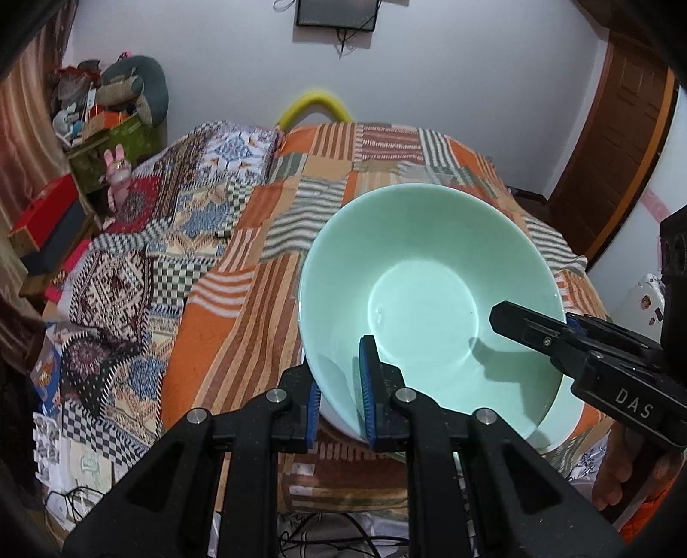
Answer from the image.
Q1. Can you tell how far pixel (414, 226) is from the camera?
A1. 0.151 metres.

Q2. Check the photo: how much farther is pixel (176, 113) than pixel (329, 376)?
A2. 1.002 metres.

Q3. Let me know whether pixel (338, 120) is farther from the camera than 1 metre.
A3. Yep.

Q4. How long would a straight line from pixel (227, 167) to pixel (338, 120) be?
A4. 1.032 metres.

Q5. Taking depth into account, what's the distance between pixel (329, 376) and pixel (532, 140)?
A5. 2.339 metres.

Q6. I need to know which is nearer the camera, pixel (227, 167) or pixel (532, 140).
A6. Pixel (227, 167).

